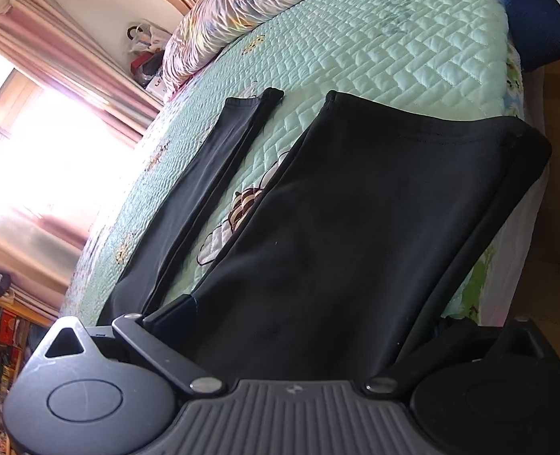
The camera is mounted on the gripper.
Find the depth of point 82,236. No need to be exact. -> Around 202 cm.
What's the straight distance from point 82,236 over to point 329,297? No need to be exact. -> Estimated: 247 cm.
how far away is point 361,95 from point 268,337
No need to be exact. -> I get 19 cm.
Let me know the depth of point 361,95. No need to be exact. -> It's roughly 21 cm from the lens.
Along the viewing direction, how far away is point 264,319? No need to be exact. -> It's roughly 17 cm from the lens.
